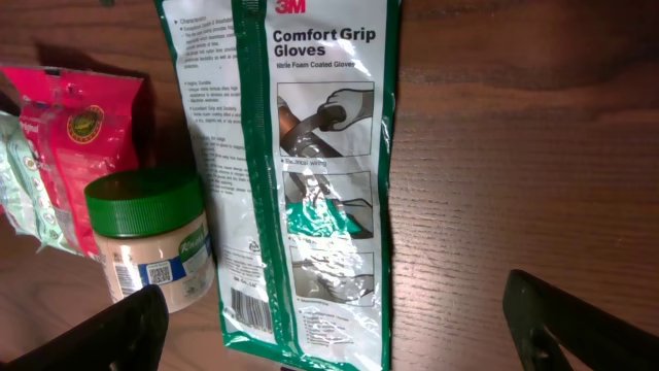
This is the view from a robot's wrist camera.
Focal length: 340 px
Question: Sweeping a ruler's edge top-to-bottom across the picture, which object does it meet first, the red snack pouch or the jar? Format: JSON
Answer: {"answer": "the red snack pouch"}

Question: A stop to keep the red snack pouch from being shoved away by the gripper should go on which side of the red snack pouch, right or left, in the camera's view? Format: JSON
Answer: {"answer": "left"}

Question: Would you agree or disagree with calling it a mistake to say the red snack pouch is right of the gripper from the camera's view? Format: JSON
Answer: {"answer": "agree"}

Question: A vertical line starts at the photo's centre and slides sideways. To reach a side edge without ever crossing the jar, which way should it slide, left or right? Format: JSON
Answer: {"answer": "right"}

